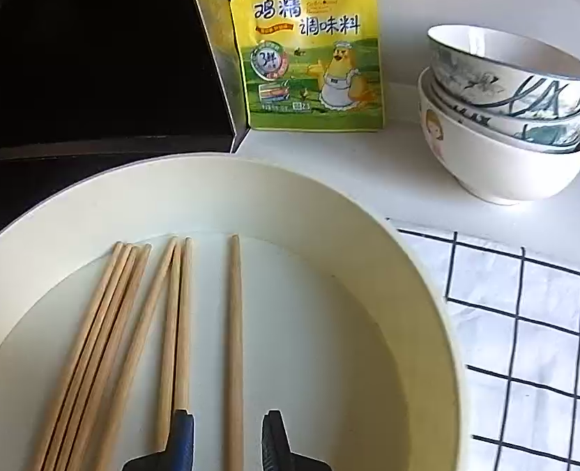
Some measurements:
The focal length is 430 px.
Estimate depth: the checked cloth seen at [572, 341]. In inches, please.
About 8.5 inches

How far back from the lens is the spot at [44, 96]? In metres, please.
About 0.387 metres

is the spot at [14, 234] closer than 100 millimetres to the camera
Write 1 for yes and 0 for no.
0

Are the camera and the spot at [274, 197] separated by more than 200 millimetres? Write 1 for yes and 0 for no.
1

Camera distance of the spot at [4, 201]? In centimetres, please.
About 40.2 centimetres

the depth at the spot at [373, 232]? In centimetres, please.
About 19.5 centimetres

